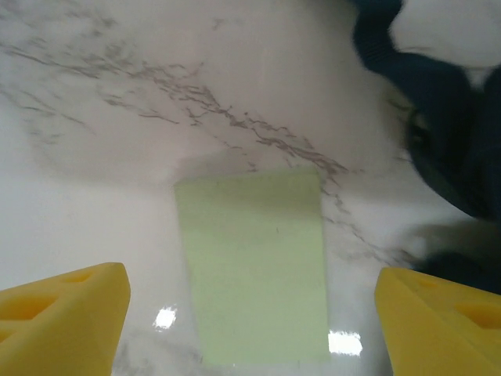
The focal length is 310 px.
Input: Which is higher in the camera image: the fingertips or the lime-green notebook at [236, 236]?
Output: The lime-green notebook at [236, 236].
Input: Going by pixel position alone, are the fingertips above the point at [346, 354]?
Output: Yes.
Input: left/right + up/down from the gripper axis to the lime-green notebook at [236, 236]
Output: Left: 0.7cm, up: 0.4cm.
